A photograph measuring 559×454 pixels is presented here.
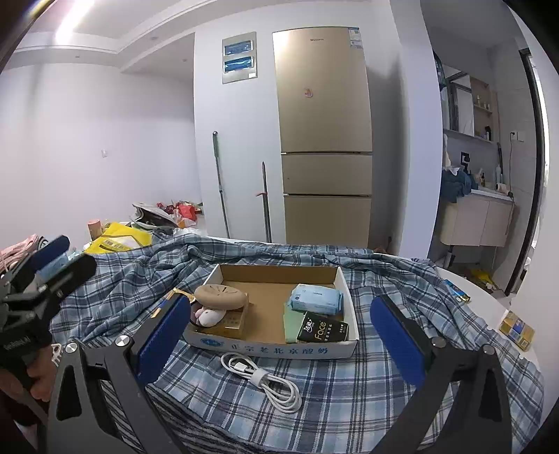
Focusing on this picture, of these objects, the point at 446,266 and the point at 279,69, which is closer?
the point at 279,69

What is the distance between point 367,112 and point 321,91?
282 mm

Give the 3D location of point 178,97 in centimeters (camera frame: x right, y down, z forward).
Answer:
(-167.5, -225.1, 276.2)

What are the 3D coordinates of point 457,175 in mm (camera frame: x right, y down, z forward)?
(1176, -379, 1013)

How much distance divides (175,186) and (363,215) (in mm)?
2991

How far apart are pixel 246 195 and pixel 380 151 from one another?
120.7 centimetres

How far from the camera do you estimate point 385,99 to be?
1.302 metres

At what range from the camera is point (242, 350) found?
0.253m

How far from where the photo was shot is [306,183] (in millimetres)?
1226

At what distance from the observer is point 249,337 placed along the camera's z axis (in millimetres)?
294

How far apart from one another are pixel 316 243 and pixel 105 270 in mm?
1174

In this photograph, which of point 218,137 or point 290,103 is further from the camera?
point 218,137

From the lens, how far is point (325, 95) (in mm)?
998

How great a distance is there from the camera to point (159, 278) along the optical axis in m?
0.393

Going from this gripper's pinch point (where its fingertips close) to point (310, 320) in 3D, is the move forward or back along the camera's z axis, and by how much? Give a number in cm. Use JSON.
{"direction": "forward", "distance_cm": 15.1}

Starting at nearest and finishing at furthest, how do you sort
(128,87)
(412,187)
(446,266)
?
(412,187) < (446,266) < (128,87)

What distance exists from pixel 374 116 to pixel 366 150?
610 millimetres

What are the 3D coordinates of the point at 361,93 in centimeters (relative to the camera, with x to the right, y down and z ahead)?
(45.9, -77.5, 94.4)

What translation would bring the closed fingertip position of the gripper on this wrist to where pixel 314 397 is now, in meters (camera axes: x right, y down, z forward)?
(0.041, 0.158, 0.069)

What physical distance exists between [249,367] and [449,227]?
1539 mm

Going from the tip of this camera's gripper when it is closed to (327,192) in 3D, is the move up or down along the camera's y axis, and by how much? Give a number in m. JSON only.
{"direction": "up", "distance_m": 0.276}

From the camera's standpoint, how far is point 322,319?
0.927 ft

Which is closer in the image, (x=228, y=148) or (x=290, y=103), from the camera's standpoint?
(x=290, y=103)

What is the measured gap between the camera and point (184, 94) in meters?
2.865

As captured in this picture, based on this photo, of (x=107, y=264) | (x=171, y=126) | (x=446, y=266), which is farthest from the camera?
(x=171, y=126)

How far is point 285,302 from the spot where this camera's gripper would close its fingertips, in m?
0.256

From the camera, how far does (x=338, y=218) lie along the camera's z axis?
4.133 ft
